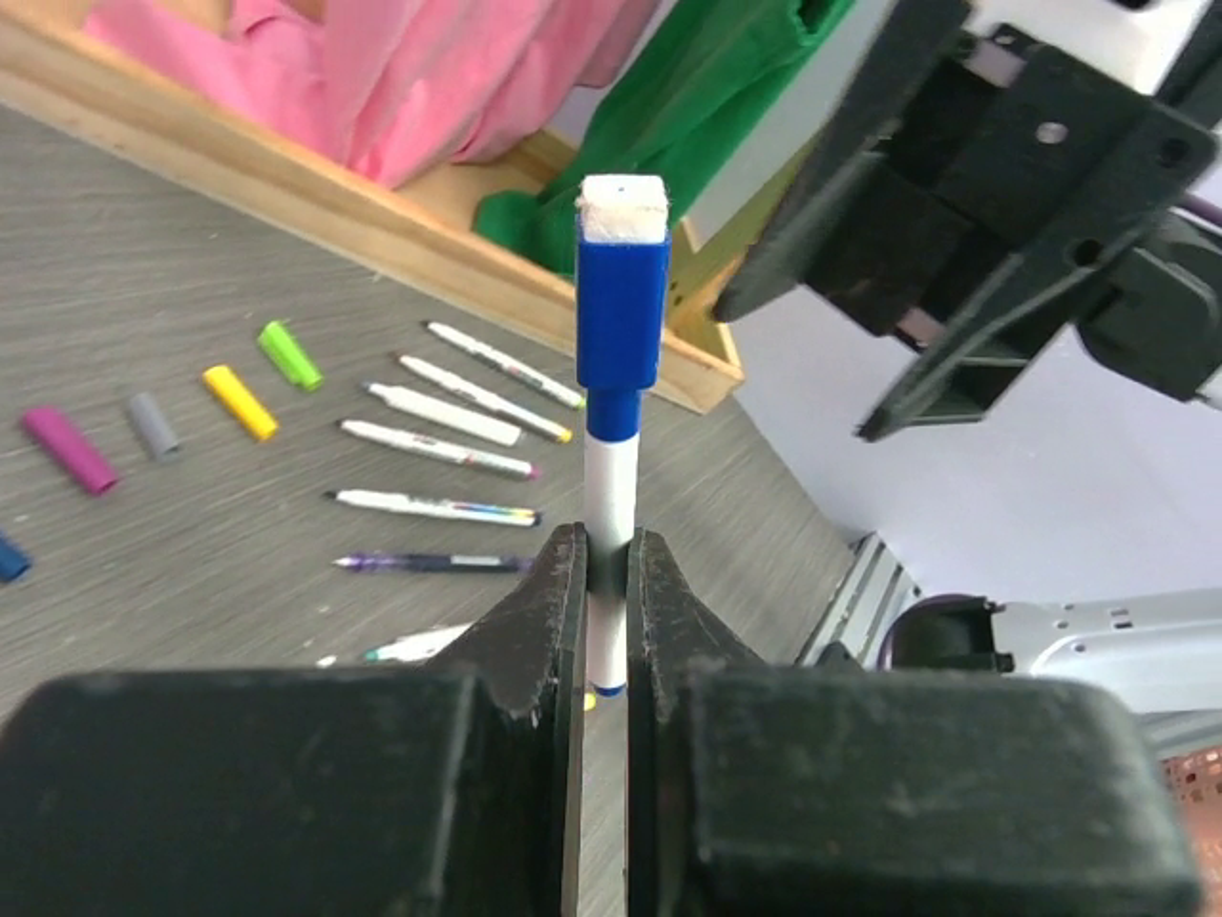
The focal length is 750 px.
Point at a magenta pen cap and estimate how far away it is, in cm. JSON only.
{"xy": [44, 421], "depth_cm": 30.2}
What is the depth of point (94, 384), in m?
0.333
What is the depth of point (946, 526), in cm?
76.1
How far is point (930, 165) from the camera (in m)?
0.248
